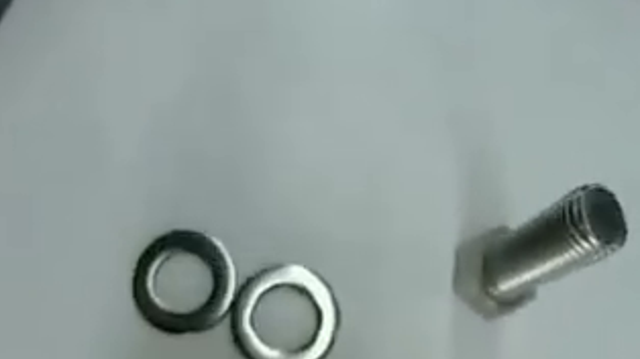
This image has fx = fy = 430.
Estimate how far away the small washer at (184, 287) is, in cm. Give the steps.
Physical size: about 3.4 cm
Edge pixels: (184, 231), (184, 331)
Size in pixels = 331 - 231 = 100 px
Depth = focal length * physical size / size in pixels = 430 * 3.4 / 100 = 14.6 cm
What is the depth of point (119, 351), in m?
0.134
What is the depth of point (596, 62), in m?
0.179
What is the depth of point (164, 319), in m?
0.136
